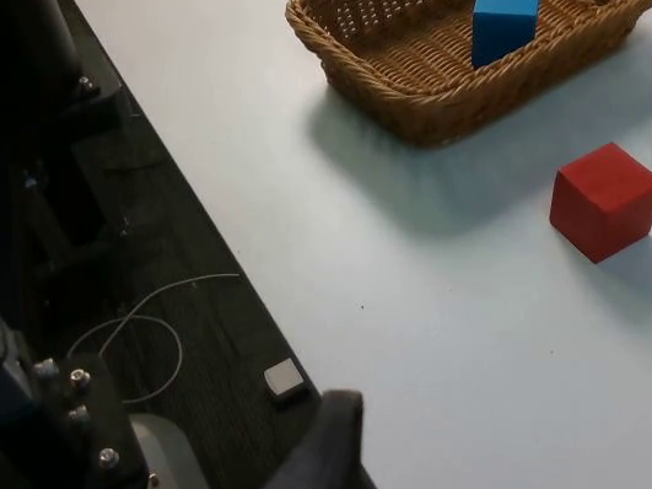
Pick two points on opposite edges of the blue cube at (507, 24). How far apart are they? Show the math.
True size ~ 5.0 cm
Edge pixels: (471, 23), (535, 26)
Size in pixels = sqrt((535 - 471)**2 + (26 - 23)**2) = 64 px
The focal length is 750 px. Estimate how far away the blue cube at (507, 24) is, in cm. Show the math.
Depth = focal length * true size / size in pixels = 750 * 5.0 / 64 = 58.6 cm
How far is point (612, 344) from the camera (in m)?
0.453
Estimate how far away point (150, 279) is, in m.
1.469
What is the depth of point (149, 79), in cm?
67.0
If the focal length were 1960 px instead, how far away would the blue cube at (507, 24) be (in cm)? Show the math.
Depth = focal length * true size / size in pixels = 1960 * 5.0 / 64 = 153.1 cm
